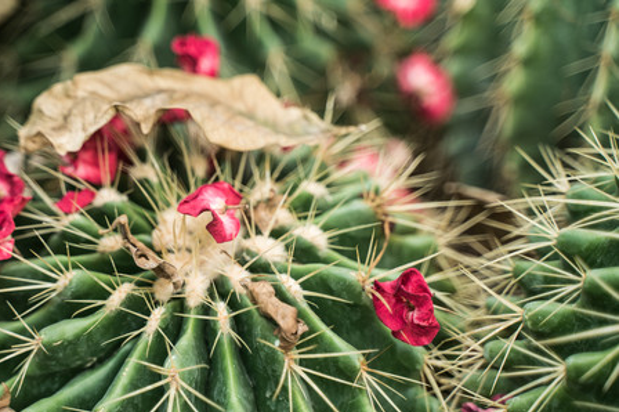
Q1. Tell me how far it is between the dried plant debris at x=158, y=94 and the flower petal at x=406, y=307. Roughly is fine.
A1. About 127 millimetres

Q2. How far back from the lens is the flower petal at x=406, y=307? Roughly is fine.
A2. About 347 millimetres

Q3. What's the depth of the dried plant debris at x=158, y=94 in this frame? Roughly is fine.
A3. About 396 millimetres

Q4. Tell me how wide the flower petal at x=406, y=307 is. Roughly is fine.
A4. About 24 millimetres

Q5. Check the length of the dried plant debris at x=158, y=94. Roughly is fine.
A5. About 119 millimetres

